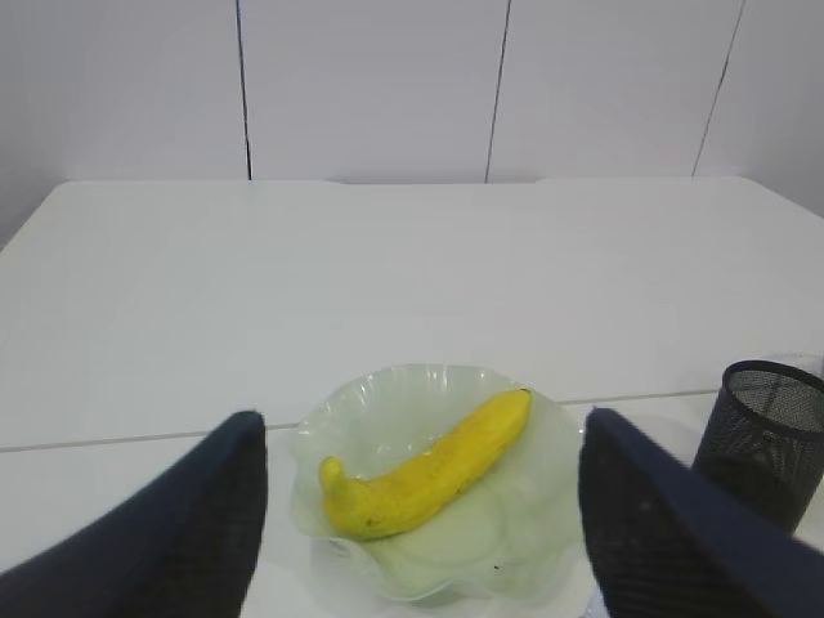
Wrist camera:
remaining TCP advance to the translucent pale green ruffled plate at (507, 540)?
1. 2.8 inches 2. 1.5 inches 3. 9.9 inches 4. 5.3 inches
3.
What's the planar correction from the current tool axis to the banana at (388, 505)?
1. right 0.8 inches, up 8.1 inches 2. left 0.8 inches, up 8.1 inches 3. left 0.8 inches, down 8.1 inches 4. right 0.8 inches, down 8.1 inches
3.
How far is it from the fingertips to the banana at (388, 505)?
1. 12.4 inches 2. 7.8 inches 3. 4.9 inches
1.
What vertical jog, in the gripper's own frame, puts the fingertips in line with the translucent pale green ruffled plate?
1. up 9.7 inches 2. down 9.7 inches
2.
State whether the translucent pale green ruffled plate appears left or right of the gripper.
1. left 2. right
2.
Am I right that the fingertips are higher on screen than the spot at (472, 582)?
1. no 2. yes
2.
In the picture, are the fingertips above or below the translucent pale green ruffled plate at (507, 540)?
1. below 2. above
2.
